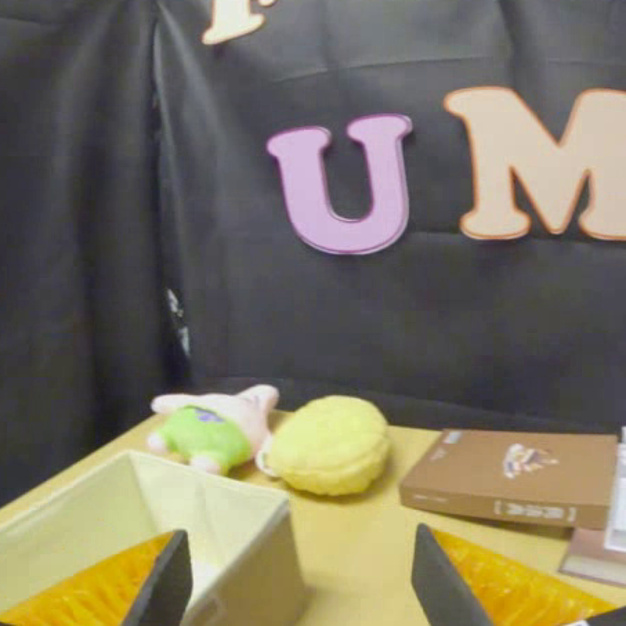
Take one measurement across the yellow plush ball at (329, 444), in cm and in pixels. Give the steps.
True size ≈ 15.1 cm
Edges: (277, 427), (385, 462)
Size in the image = √((385 − 277)² + (462 − 427)²) = 114 px
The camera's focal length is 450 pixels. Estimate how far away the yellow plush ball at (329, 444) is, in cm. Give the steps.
Depth = focal length × true size ÷ size in the image = 450 × 15.1 ÷ 114 = 59.6 cm
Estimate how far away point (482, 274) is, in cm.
74.3
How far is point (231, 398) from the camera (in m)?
0.68
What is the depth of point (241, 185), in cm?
92.5
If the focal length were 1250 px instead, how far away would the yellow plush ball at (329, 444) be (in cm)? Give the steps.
Depth = focal length × true size ÷ size in the image = 1250 × 15.1 ÷ 114 = 165.6 cm
